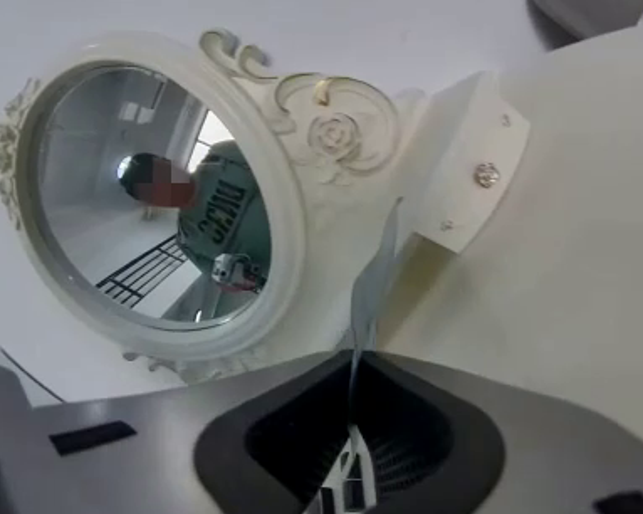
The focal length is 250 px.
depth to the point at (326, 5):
25cm
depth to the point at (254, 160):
33cm
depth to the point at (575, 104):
15cm
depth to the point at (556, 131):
17cm
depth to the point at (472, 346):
21cm
